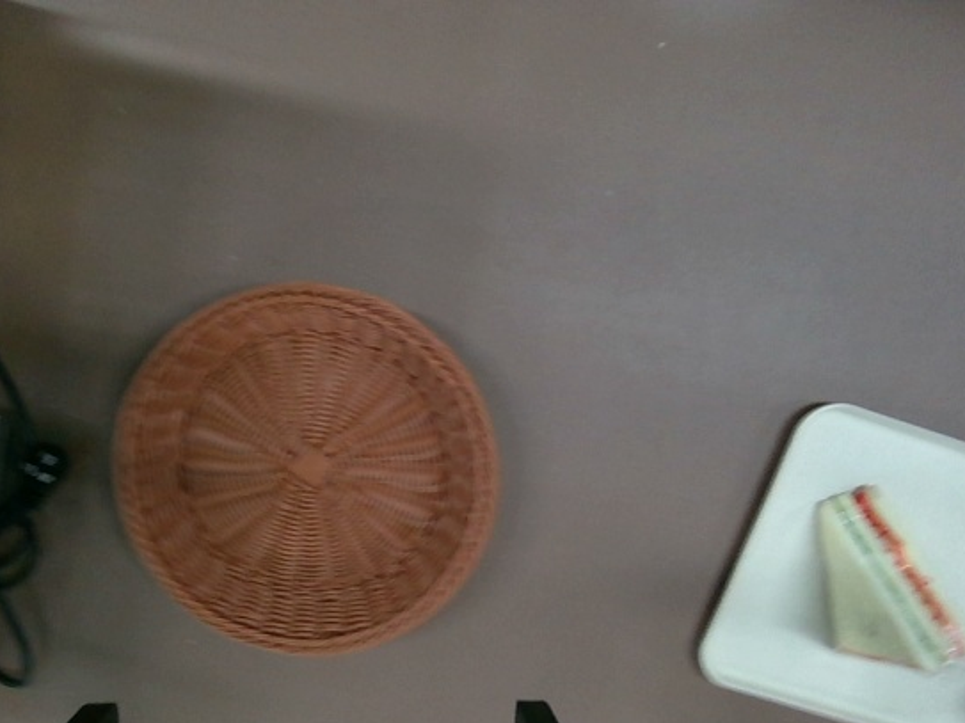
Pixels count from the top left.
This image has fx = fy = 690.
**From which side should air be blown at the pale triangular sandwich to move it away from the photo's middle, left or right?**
Left

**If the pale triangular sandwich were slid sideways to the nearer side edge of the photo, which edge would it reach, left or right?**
Right

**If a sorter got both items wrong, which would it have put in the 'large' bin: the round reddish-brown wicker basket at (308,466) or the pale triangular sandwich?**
The pale triangular sandwich

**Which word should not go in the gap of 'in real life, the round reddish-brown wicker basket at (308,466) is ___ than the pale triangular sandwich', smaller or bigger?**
Smaller

